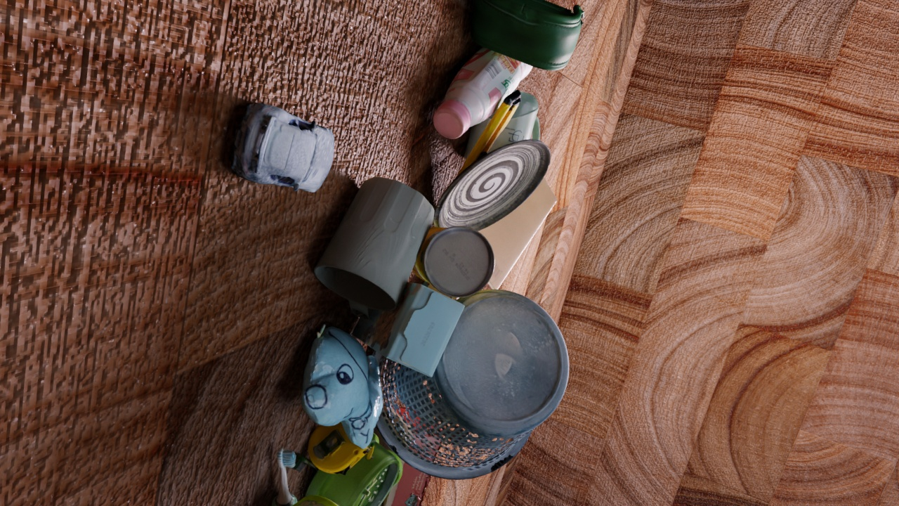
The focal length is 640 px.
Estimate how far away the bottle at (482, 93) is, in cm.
78.6
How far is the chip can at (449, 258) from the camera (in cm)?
71.6
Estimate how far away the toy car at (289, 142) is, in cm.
47.9
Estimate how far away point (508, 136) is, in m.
0.859
